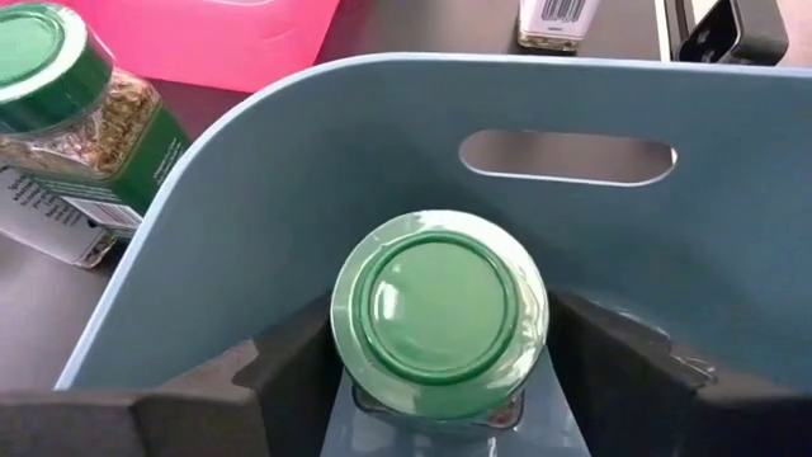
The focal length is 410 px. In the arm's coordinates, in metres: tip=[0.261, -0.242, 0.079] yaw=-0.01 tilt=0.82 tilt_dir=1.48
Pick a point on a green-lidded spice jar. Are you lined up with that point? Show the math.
Green-lidded spice jar: at (437, 311)
Going straight down, the gripper lands at: (447, 304)
Error right in the picture ≈ -0.006 m
Error up in the picture ≈ -0.009 m
Picture right, in the arm's axes = (cos(yaw), sin(yaw)) = (cos(-0.01), sin(-0.01)) = (1.000, -0.010)
Picture up, in the arm's axes = (-sin(yaw), cos(yaw)) = (0.010, 1.000)
Move = error right × picture right + error up × picture up = -0.006 × (1.000, -0.010) + (-0.009) × (0.010, 1.000) = (-0.006, -0.009) m
Goal = tip + move = (0.261, -0.242) + (-0.006, -0.009) = (0.255, -0.251) m
Distance to move = √((-0.006)² + (-0.009)²) = 0.011 m
Lined up (within 0.02 m)? 0.011 < 0.02, so yes
